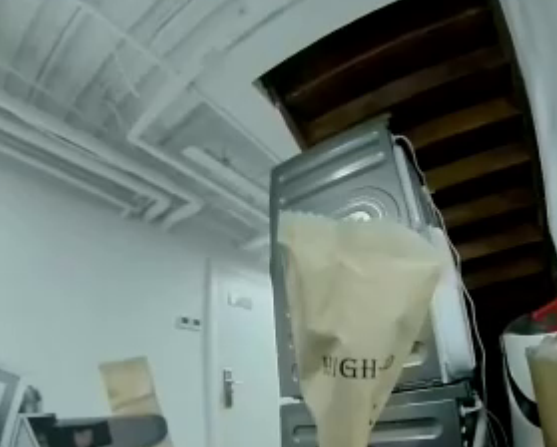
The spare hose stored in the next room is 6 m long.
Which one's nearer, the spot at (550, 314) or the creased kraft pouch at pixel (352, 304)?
The creased kraft pouch at pixel (352, 304)
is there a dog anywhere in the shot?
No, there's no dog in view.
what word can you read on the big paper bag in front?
It reads "HIGH".
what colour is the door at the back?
white
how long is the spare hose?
6 m
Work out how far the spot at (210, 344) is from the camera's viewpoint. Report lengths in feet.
7.6 ft
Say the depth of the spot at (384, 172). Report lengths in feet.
2.8 ft
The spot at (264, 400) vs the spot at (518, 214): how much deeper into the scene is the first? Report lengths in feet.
2.9 ft
